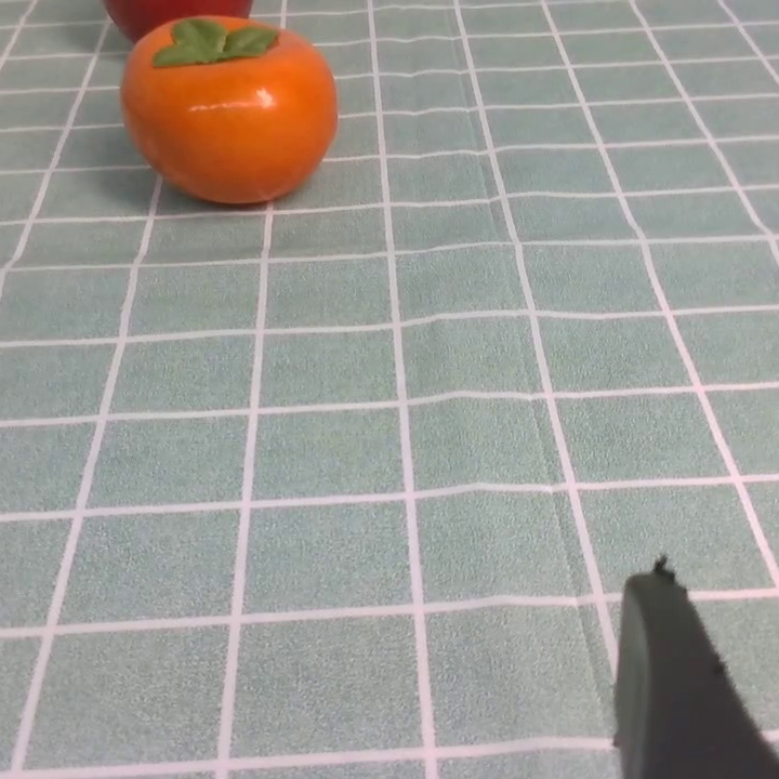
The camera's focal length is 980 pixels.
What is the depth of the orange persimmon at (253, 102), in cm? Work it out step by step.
True size ≈ 8.4 cm
Edge pixels: (120, 102), (337, 102)
Size in the image = 337 − 120 = 217 px
Depth = focal length × true size / size in the image = 980 × 8.4 / 217 = 37.9 cm
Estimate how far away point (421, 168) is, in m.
0.439
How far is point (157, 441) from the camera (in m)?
0.321
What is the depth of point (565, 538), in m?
0.285
